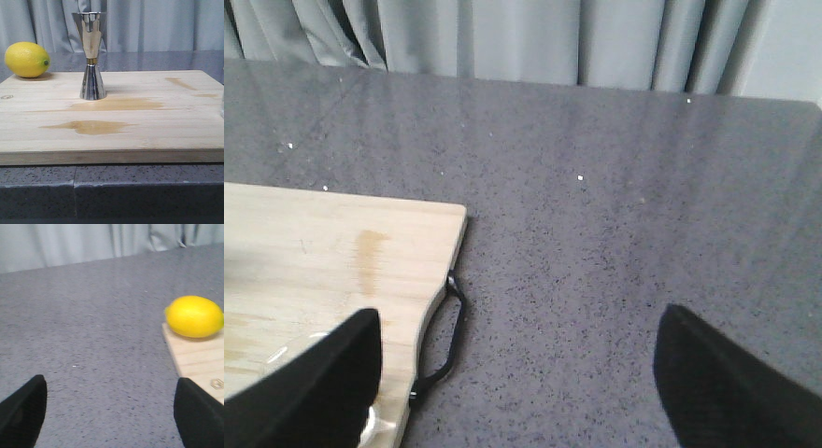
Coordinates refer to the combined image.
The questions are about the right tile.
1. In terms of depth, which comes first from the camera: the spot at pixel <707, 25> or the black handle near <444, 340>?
the black handle near <444, 340>
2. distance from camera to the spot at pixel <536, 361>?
approximately 32.8 centimeters
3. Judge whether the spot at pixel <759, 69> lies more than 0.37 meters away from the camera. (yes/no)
yes
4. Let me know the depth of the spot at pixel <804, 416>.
approximately 6.8 centimeters
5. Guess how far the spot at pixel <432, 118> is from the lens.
approximately 59.4 centimeters
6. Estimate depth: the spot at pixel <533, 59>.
approximately 67.3 centimeters
